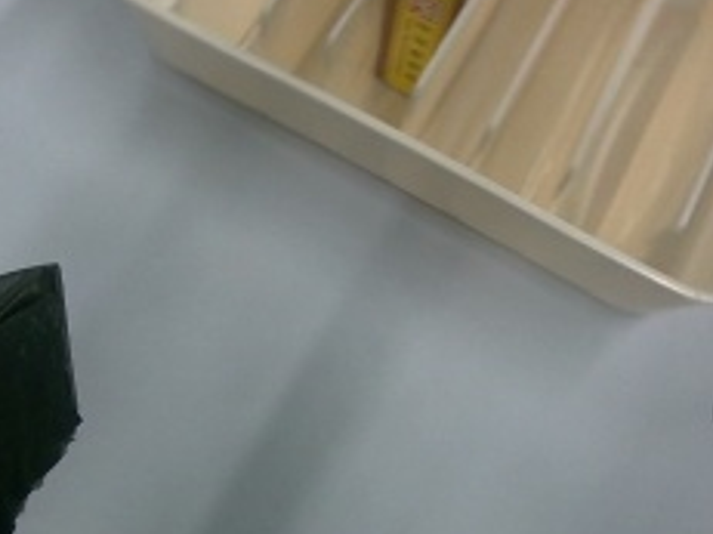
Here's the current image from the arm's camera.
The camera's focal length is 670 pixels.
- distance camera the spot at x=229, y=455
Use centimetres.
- About 21.7 cm.
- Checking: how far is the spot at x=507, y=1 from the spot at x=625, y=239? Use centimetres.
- About 10.0 cm.
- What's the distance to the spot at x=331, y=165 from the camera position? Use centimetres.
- About 24.4 cm.
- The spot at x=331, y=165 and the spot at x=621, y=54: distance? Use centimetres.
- About 11.7 cm.
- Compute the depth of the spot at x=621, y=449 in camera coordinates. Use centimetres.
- About 22.6 cm.
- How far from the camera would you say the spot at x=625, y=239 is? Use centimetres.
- About 23.9 cm.
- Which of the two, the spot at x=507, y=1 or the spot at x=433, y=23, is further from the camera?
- The spot at x=507, y=1.
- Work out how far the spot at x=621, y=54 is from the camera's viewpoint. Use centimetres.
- About 25.4 cm.
